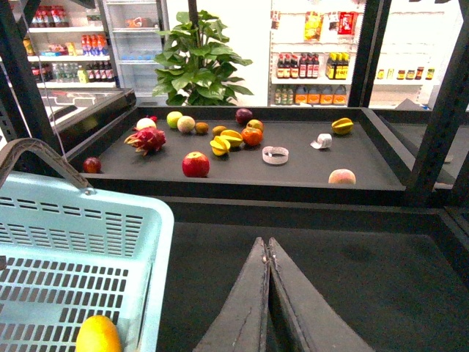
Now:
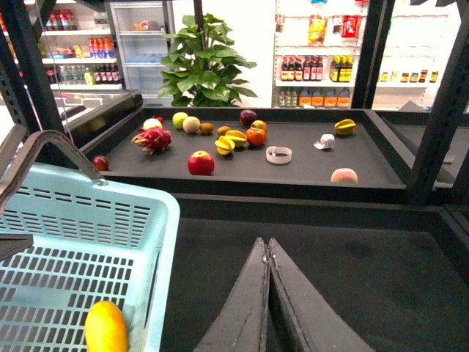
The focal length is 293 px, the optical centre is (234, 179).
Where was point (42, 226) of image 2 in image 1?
[31, 237]
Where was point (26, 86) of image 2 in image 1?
[10, 85]
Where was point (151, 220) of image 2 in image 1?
[144, 229]
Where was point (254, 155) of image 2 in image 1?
[250, 155]
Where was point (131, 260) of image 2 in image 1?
[126, 270]
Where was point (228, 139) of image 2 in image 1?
[223, 139]
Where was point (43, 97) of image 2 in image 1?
[30, 99]
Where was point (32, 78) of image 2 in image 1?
[18, 79]
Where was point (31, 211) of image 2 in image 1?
[18, 222]
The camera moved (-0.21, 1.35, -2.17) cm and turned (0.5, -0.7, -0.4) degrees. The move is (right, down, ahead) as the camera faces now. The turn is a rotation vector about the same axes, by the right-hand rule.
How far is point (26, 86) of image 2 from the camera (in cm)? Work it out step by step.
In image 1: (10, 85)
Lens distortion: small
With the camera's turn undone = (10, 85) rotated by (-0.5, 0.7, 0.4) degrees = (17, 87)
Shift in x = 17 - 26 = -9 px, too small to triangulate
Depth by eye ~ 73.7 cm
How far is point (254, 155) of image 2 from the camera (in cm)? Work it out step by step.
In image 1: (250, 155)
Lens distortion: small
With the camera's turn undone = (250, 155) rotated by (-0.5, 0.7, 0.4) degrees = (254, 158)
Shift in y = 158 - 155 = 3 px, too small to triangulate
Depth by eye ~ 113.4 cm
